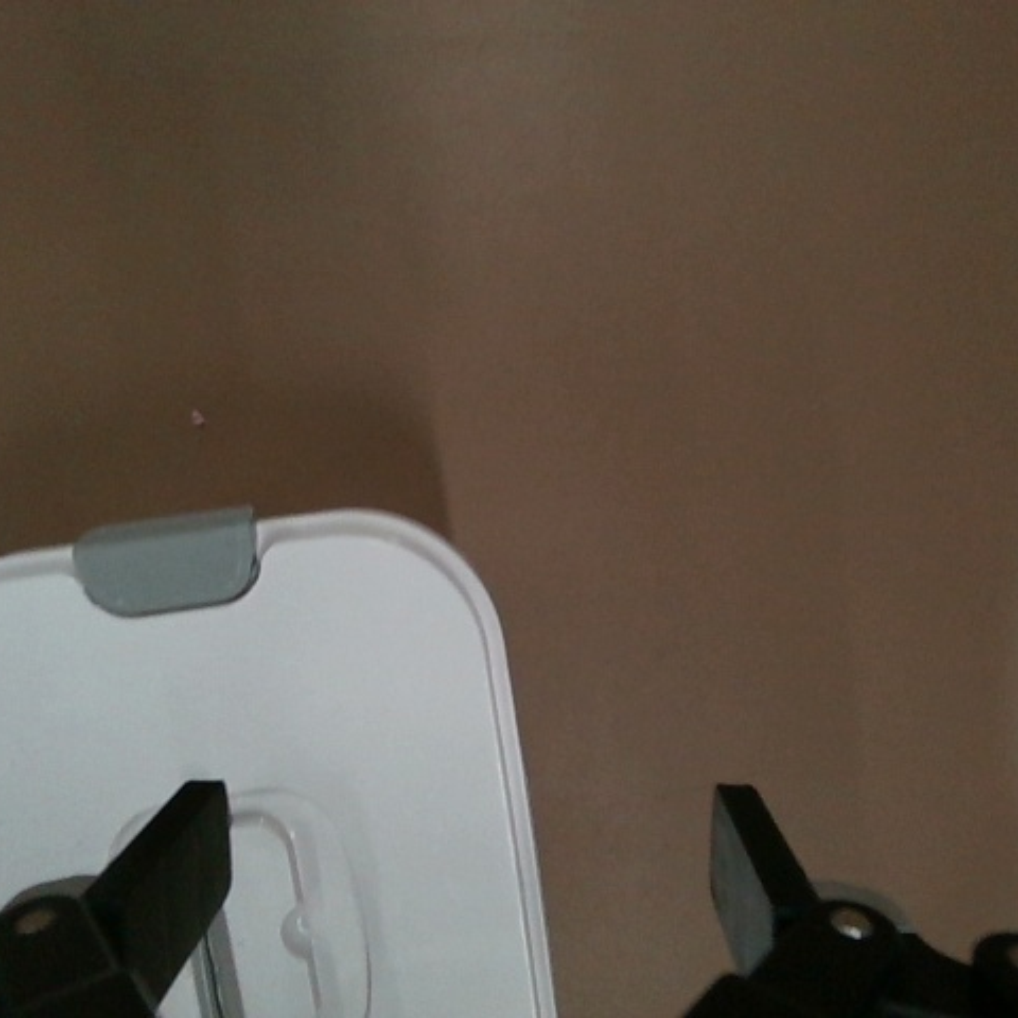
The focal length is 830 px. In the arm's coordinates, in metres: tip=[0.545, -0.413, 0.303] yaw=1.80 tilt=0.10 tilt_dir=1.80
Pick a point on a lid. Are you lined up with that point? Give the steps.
Lid: at (342, 690)
Going straight down, the gripper lands at: (457, 645)
Gap right in the image ≈ -0.045 m
Gap up in the image ≈ -0.016 m
Image right, in the arm's axes = (cos(yaw), sin(yaw)) = (cos(1.80), sin(1.80)) = (-0.227, 0.974)
Image up, in the arm's axes = (-sin(yaw), cos(yaw)) = (-0.974, -0.227)
Move = gap right × image right + gap up × image up = -0.045 × (-0.227, 0.974) + (-0.016) × (-0.974, -0.227) = (0.026, -0.040) m
Target = tip + move = (0.545, -0.413) + (0.026, -0.040) = (0.571, -0.453) m
Length of the move = √(0.026² + (-0.040)²) = 0.048 m
Lined up (within 0.02 m)? 0.048 ≥ 0.02, so no
